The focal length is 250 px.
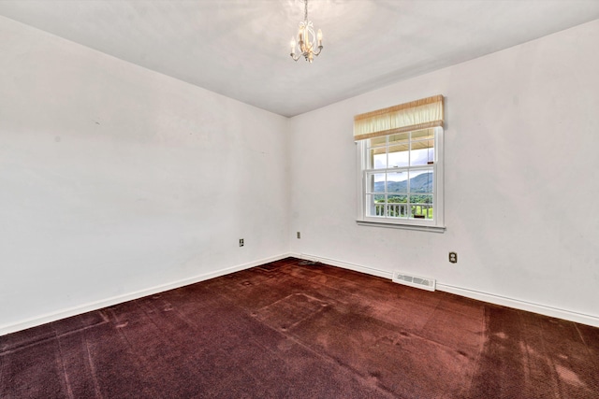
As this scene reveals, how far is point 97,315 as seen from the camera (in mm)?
2299

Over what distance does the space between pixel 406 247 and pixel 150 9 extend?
136 inches

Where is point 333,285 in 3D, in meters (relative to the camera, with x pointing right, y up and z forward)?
(0.42, -1.06, 3.03)

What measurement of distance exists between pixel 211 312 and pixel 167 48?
2.58m

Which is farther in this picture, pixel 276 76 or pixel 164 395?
pixel 276 76

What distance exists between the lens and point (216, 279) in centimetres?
327

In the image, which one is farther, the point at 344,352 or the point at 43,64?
the point at 43,64

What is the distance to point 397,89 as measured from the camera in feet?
10.2

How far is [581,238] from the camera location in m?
2.13

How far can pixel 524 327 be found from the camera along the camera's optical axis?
205 cm

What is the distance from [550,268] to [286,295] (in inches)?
99.6

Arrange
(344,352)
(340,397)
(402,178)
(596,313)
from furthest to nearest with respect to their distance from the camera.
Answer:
1. (402,178)
2. (596,313)
3. (344,352)
4. (340,397)

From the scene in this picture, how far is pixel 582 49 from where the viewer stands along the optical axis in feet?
6.88

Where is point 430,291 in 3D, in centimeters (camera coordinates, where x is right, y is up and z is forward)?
(150, -105, 281)

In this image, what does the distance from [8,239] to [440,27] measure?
13.2ft

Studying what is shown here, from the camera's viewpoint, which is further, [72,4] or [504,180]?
[504,180]

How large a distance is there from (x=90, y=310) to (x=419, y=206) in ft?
12.2

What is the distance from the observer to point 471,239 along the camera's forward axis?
8.68ft

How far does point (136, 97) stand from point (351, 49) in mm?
2322

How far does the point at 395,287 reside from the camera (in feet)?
9.65

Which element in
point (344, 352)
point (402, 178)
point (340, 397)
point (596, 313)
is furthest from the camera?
point (402, 178)

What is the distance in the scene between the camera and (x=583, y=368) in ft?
5.12

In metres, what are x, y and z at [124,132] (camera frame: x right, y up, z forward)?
(-1.84, 0.71, 2.60)
